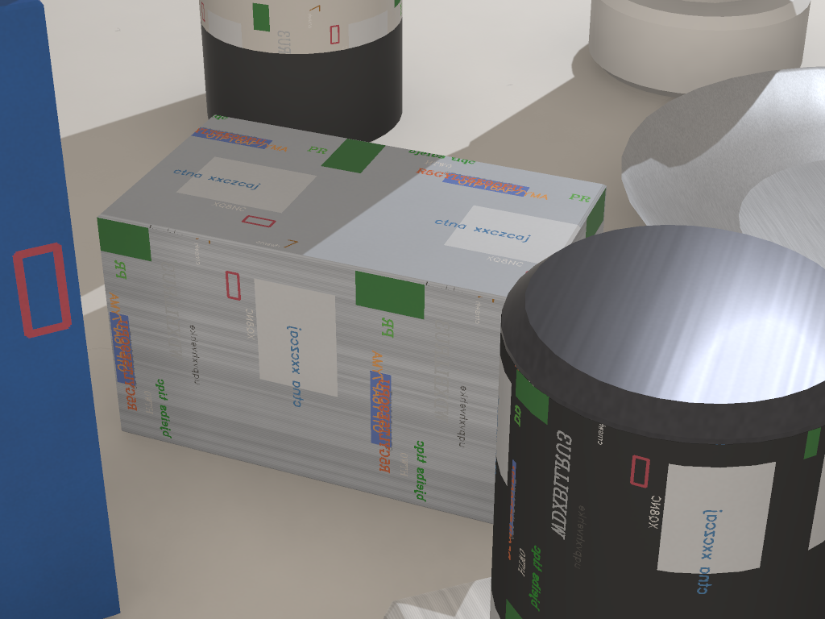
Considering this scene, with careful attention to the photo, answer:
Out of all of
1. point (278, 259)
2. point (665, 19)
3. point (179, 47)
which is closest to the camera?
point (278, 259)

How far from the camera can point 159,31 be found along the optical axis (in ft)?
2.287

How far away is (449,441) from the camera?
0.410 meters

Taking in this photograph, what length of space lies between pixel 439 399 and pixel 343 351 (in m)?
0.027

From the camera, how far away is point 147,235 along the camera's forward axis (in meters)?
0.413

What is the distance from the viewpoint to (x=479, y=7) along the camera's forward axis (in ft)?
2.367

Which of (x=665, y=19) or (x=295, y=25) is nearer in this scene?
(x=295, y=25)

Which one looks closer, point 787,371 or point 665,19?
point 787,371

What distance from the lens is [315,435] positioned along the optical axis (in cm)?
42.6

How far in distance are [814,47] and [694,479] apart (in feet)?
1.524

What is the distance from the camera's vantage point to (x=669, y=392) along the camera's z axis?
259 mm

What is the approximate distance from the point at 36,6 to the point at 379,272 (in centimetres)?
11.7

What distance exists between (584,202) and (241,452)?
11.5 centimetres

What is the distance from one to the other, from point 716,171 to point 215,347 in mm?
223

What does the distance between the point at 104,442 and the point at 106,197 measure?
145 millimetres

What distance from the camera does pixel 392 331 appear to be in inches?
15.71

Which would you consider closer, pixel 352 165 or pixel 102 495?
pixel 102 495

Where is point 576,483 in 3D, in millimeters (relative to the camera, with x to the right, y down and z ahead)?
(27, 29, 269)

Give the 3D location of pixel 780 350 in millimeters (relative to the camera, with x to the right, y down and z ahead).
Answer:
(61, 7, 269)

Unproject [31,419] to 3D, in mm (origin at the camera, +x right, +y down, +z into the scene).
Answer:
(-83, 24, 351)

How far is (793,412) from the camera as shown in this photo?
258 mm

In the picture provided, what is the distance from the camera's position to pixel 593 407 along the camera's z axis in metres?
0.261

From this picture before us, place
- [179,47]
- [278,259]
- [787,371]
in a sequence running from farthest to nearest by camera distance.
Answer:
[179,47] > [278,259] > [787,371]
